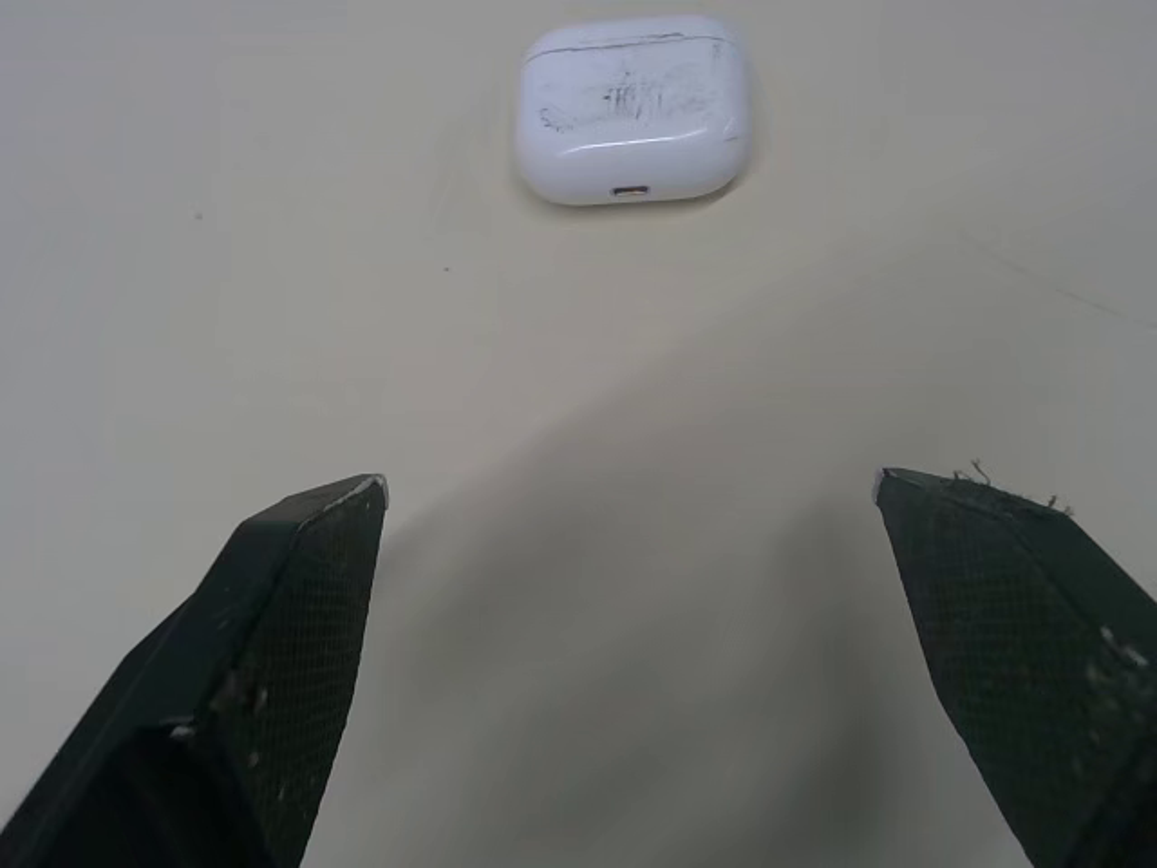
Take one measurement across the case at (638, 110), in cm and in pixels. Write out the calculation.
Actual span: about 4.8 cm
Edges: (515, 118), (752, 104)
Span in the image = sqrt((752 - 515)^2 + (118 - 104)^2) = 237 px
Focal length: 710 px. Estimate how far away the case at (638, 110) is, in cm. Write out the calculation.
Distance = focal length * actual span / span in the image = 710 * 4.8 / 237 = 14.4 cm
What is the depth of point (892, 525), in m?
0.097
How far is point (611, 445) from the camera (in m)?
0.136
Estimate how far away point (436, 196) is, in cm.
16.2
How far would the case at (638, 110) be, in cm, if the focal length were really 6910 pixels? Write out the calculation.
Distance = focal length * actual span / span in the image = 6910 * 4.8 / 237 = 139.9 cm
